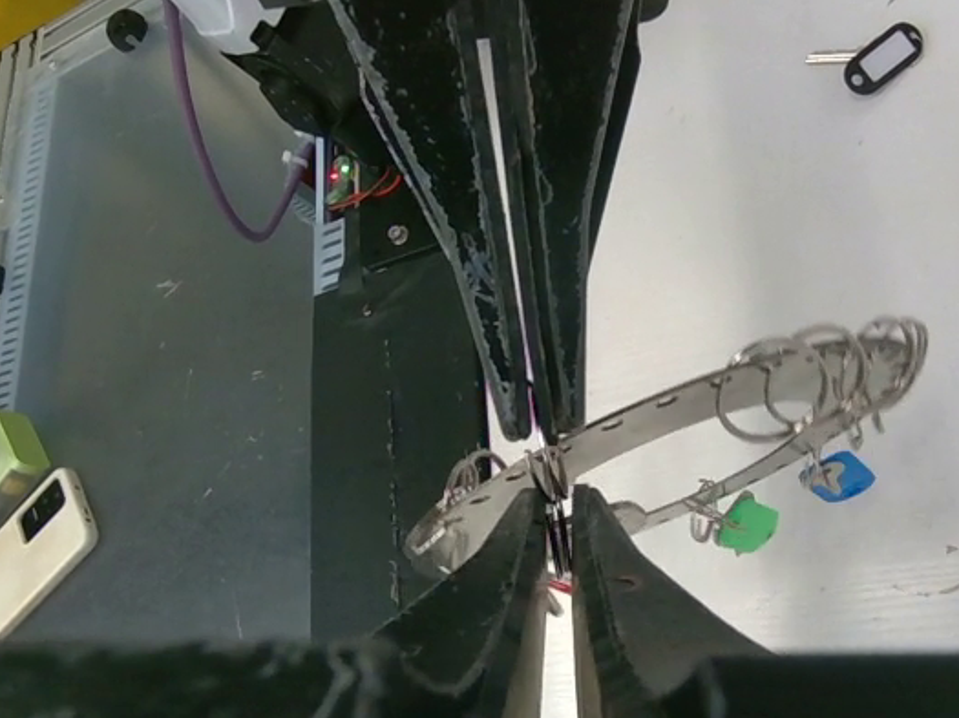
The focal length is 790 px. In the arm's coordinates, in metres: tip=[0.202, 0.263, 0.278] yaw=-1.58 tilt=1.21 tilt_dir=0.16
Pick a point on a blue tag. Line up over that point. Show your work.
Blue tag: at (837, 475)
Spot straight below the gripper: (786, 592)
Offset right in the image ≈ 0.028 m
Offset up in the image ≈ 0.055 m
Image right, in the arm's axes = (cos(yaw), sin(yaw)) = (cos(-1.58), sin(-1.58)) = (-0.009, -1.000)
Image up, in the arm's axes = (-sin(yaw), cos(yaw)) = (1.000, -0.009)
Move = offset right · image right + offset up · image up = 0.028 · (-0.009, -1.000) + 0.055 · (1.000, -0.009) = (0.055, -0.028) m
Target = tip + move = (0.202, 0.263) + (0.055, -0.028) = (0.257, 0.235) m
Distance to move = √(0.055² + (-0.028)²) = 0.062 m
Lined up before the move (within 0.02 m)? 0.062 ≥ 0.02, so no
